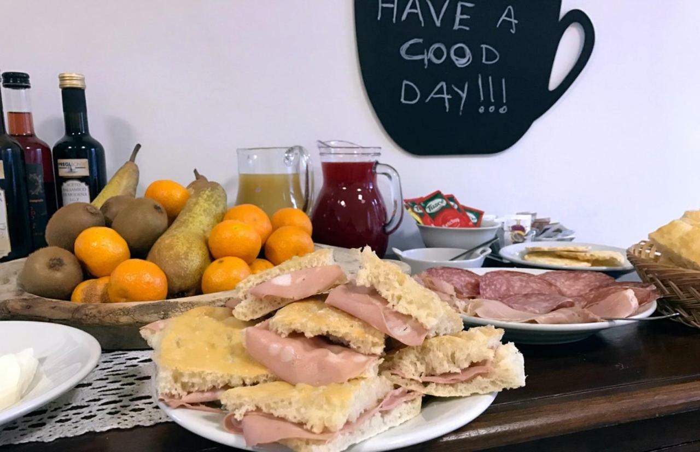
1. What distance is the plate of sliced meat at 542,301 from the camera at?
65.0cm
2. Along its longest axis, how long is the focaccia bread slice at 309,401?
12.1cm
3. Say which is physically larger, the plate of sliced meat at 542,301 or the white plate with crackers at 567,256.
the plate of sliced meat
